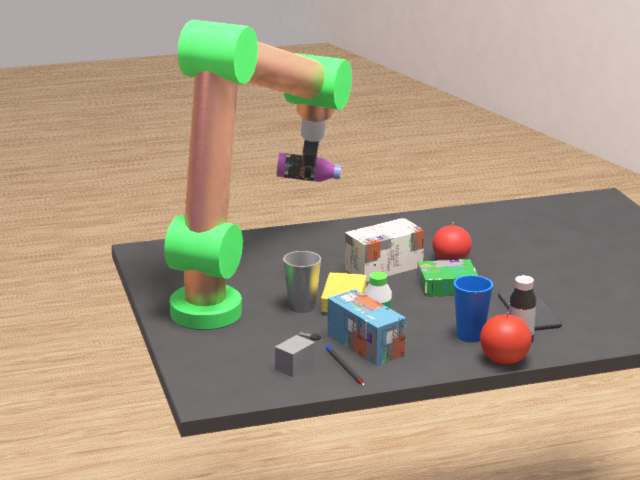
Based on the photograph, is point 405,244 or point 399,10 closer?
point 405,244

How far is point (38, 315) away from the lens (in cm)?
423.2

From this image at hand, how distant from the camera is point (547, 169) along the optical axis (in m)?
5.389

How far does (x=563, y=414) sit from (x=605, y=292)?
1.251 m

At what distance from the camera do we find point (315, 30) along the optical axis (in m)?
7.088

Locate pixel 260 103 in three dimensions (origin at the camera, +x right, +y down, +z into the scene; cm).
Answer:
(-26.4, -60.5, 611.6)

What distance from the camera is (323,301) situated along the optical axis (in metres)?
2.426

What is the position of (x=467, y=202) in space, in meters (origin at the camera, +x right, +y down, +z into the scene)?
(0.543, -0.138, 5.077)

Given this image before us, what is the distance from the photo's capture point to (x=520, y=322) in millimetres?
2259

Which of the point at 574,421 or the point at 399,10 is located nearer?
the point at 574,421

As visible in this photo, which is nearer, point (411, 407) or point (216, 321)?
point (216, 321)

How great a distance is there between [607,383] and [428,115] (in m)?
2.334

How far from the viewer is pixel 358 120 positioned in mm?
5913

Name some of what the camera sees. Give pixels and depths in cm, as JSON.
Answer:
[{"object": "bottle", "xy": [524, 302], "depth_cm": 230.8}, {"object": "pen", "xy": [345, 365], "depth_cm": 225.6}]

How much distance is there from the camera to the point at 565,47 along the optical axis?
554.2 cm

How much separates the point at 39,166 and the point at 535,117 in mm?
2052

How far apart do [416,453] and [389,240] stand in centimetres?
112.8

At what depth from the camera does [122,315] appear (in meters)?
4.235
